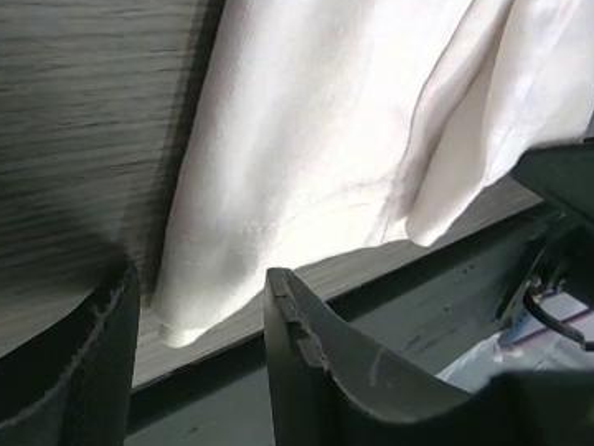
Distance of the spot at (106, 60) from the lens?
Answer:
Approx. 0.108m
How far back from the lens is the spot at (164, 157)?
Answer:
Approx. 0.134m
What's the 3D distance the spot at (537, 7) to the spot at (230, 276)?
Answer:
Approx. 0.117m
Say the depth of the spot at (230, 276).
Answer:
Approx. 0.157m
